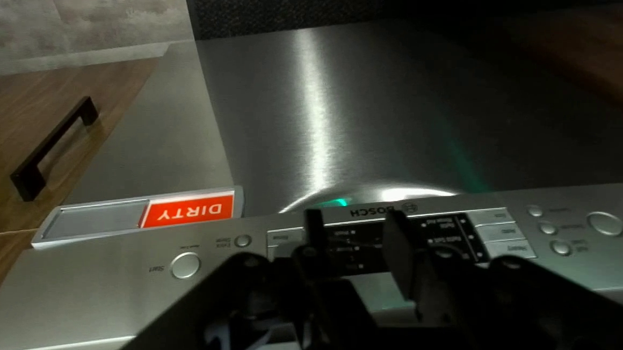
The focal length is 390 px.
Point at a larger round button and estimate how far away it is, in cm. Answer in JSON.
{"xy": [185, 266], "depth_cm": 28.4}
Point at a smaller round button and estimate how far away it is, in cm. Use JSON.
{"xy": [559, 246], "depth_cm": 26.8}
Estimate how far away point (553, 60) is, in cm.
57.7
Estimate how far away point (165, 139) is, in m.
0.476
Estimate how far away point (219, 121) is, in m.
0.506
